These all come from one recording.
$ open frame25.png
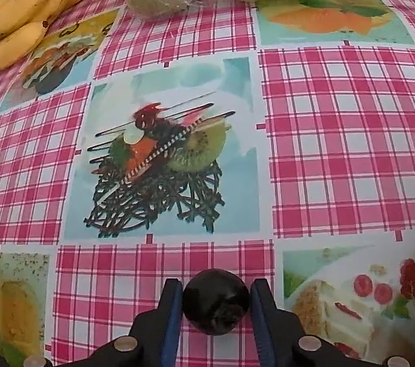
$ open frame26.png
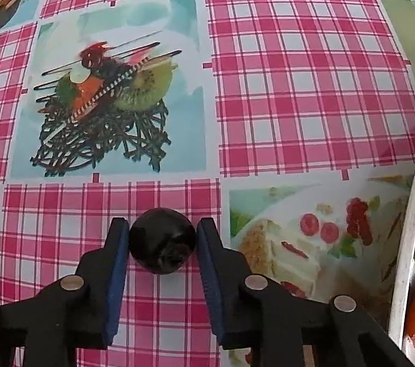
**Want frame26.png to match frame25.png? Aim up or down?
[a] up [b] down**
a

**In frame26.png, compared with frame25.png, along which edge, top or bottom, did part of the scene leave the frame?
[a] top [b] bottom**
a

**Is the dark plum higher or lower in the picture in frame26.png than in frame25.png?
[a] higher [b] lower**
a

